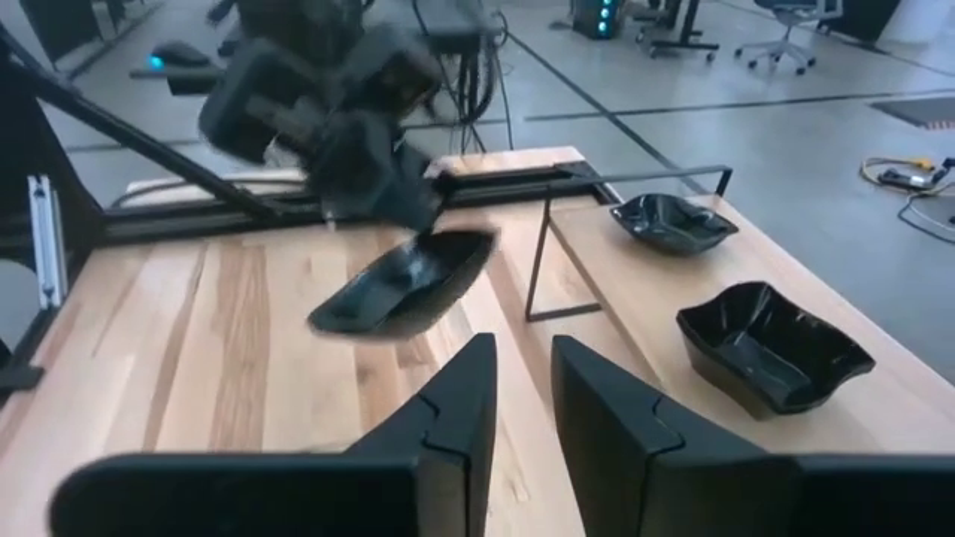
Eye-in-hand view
Suppose the lens faces south horizontally: is the black dish at column 770, row 352 more to the west or east of the image centre?
A: east
B: west
B
Suppose the photo fades out column by column, beginning on the right. Is the black dish at column 770, row 352 gone before the middle of the picture?
A: yes
B: no
A
